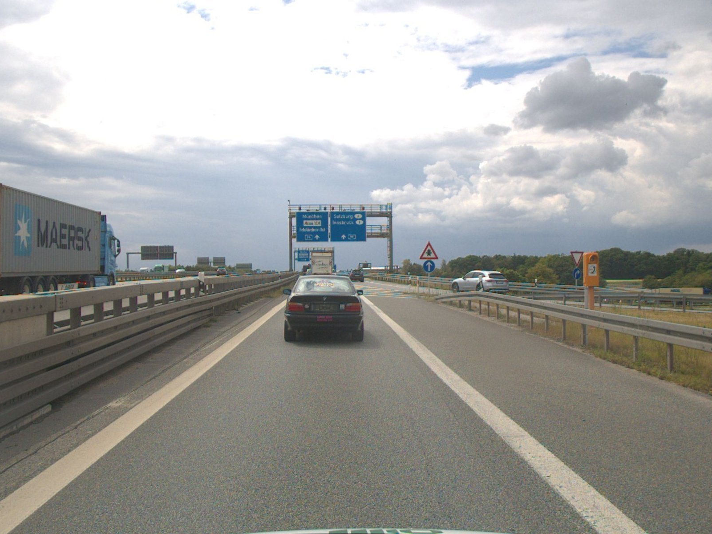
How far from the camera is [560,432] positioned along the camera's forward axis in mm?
6806

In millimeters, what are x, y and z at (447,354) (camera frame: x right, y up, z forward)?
(1637, -1484, 12821)

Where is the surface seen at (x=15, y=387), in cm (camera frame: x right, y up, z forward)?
(-313, -106, 656)

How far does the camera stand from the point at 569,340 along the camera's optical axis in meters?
15.9

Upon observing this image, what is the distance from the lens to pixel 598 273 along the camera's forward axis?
18807 mm

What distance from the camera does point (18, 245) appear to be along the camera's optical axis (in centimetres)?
2432

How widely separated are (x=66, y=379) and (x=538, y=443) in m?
5.14

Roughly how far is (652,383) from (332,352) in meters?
5.56

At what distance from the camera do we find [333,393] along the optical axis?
343 inches

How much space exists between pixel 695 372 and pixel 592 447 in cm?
562

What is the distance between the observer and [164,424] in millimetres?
7174

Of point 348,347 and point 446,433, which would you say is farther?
point 348,347

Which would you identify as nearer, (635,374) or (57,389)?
(57,389)

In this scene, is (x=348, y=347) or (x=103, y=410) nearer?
(x=103, y=410)

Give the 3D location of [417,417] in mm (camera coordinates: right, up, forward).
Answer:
(637, -1483, 7462)

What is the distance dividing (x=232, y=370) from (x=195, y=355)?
2040mm

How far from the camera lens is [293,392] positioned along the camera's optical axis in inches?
346

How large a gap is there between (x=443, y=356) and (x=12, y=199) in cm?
1766

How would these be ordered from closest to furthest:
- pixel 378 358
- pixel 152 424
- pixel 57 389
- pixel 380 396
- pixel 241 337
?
pixel 152 424
pixel 57 389
pixel 380 396
pixel 378 358
pixel 241 337

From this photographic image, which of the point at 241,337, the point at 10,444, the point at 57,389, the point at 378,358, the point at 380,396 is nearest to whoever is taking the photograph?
the point at 10,444

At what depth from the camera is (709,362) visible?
12264 millimetres

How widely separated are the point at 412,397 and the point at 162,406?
2881mm

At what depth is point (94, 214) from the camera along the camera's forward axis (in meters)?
33.7
